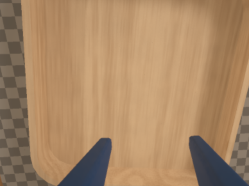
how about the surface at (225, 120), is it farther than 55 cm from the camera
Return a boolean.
false
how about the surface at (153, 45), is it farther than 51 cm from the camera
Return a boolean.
false
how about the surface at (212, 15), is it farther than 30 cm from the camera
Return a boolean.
false
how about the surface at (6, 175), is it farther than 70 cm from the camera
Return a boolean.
false
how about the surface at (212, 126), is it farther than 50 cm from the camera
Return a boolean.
false
